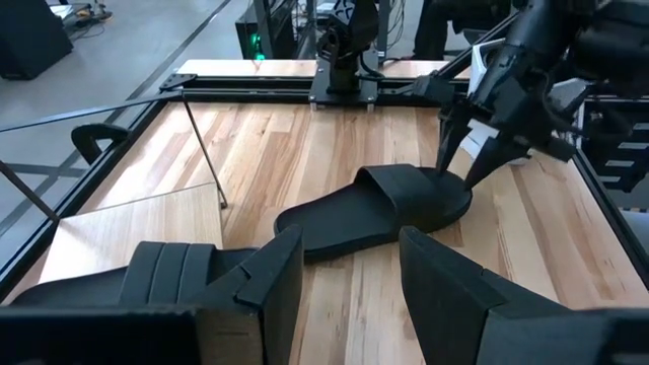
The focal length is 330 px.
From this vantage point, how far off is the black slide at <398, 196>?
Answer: 0.378 m.
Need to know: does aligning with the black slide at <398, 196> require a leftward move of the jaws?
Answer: No.
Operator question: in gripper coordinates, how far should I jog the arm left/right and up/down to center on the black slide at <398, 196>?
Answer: Right by 0.071 m / down by 0.085 m.
